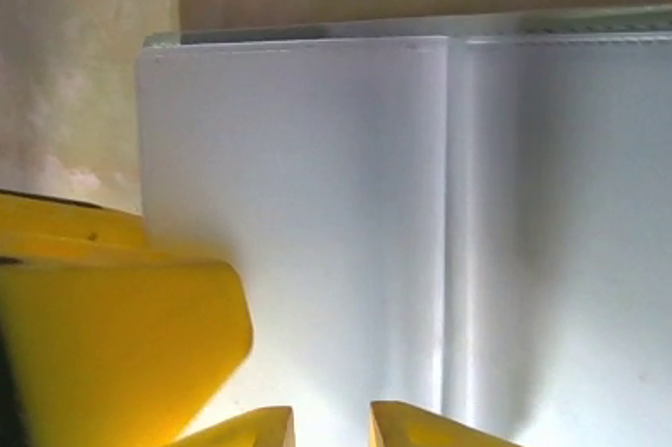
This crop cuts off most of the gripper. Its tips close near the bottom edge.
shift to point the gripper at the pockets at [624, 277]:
4.5 centimetres right and 1.5 centimetres up
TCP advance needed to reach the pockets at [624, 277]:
1.7 centimetres
